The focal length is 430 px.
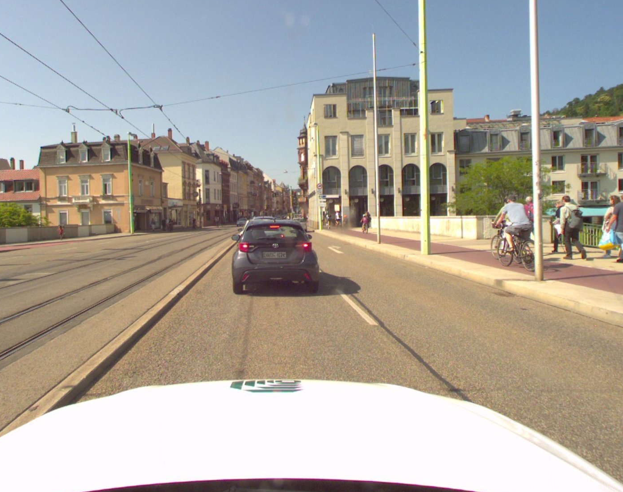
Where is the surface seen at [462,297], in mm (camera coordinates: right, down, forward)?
(2759, 930, 8630)

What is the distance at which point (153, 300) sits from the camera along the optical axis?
750 centimetres

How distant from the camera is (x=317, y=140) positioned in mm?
43597

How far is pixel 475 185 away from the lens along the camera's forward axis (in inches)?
1629

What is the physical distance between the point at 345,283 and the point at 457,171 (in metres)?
43.0

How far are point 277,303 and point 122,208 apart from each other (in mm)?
45340

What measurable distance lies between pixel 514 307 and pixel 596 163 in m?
54.7

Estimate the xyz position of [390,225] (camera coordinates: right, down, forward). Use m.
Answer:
(5.98, -1.64, 35.08)

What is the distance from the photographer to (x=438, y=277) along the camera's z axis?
11333mm

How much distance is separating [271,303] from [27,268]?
32.2 feet

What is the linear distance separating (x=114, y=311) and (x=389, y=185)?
43.9m

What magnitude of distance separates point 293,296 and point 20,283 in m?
6.90

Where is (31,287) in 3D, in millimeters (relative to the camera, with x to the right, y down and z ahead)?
(-6381, 949, 9206)

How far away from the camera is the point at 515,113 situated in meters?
65.4

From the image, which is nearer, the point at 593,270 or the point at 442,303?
the point at 442,303

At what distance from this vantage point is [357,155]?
1879 inches

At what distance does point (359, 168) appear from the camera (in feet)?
158

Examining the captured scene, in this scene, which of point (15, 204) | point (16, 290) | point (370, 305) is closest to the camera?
point (370, 305)

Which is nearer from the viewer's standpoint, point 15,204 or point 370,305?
point 370,305

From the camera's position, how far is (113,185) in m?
47.4

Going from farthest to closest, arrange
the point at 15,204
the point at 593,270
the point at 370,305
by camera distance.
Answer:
the point at 15,204
the point at 593,270
the point at 370,305

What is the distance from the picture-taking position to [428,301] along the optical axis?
802 cm

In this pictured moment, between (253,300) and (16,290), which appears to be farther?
(16,290)
